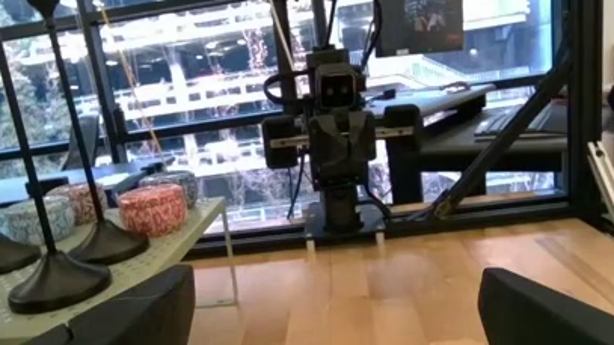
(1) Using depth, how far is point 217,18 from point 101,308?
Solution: About 350.6 centimeters
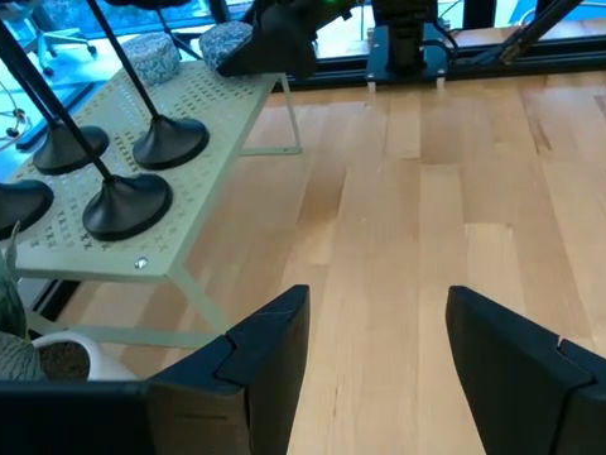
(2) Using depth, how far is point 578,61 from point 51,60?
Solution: About 397.5 centimeters
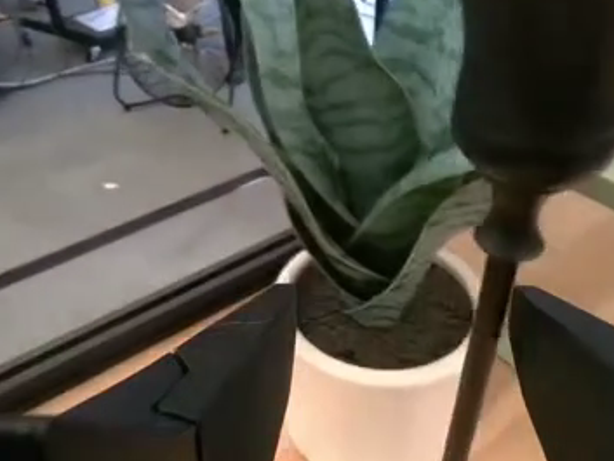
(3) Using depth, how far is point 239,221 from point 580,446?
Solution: About 175.6 centimeters
